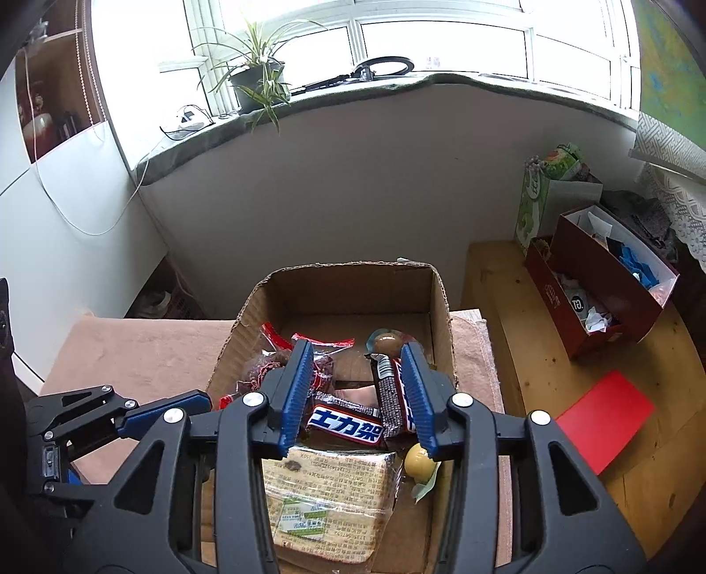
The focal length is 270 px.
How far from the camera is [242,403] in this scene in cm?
7.4

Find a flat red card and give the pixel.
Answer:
[605,424]

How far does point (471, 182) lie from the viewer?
599mm

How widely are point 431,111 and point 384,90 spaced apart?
0.11 meters

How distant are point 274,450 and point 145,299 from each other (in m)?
1.02

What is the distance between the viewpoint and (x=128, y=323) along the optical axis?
1.116ft

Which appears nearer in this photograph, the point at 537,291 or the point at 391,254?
the point at 537,291

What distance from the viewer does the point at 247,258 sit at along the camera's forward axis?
79.0 cm

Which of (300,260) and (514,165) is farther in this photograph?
(300,260)

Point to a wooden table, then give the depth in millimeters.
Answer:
(552, 353), 431 millimeters

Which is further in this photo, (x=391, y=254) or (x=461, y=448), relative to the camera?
(x=391, y=254)

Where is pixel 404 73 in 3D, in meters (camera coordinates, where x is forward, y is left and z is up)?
(0.879, -0.206, 0.855)

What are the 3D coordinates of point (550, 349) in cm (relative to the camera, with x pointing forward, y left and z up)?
(43.8, -40.2, -14.5)

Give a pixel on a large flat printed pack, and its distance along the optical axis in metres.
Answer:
[326,499], 0.125 metres

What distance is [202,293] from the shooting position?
0.92 metres

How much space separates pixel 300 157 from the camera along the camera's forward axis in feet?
1.89

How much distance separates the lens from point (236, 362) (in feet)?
0.68

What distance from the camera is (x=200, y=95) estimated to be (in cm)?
95.7

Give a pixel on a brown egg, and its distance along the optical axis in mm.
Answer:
(386, 341), 225 mm

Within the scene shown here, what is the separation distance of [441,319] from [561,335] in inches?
17.72

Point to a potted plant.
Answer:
[255,84]

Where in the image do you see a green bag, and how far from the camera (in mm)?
[538,199], 518 mm

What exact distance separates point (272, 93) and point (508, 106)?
0.51 m
